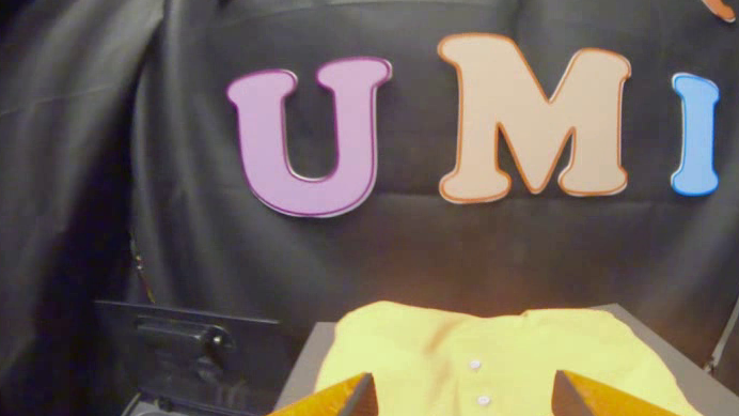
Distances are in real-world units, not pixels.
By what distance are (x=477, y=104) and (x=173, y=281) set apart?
26.03 inches

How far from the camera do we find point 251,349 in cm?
39.3

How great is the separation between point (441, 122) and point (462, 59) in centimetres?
11.8

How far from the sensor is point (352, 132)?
55.6 cm

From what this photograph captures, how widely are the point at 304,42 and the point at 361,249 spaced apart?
43.0 centimetres

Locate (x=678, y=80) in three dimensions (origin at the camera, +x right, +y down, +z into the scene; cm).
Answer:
(53.3, -30.0, 41.6)

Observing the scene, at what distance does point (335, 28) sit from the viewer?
1.717 feet

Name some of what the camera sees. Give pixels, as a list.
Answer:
- folded yellow polo shirt (484, 396)

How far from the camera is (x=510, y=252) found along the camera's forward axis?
55.0 centimetres

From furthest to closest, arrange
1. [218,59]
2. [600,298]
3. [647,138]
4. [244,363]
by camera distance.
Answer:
[218,59], [600,298], [647,138], [244,363]

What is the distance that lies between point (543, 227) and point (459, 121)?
0.244 meters

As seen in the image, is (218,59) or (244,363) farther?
(218,59)

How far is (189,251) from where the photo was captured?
66.8cm

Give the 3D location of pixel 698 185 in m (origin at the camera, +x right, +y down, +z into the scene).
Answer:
(0.613, -0.071, 0.448)

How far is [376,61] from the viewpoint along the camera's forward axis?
509 mm

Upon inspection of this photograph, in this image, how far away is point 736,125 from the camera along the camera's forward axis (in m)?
0.402

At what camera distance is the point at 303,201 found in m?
0.617

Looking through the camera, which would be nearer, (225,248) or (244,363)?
(244,363)
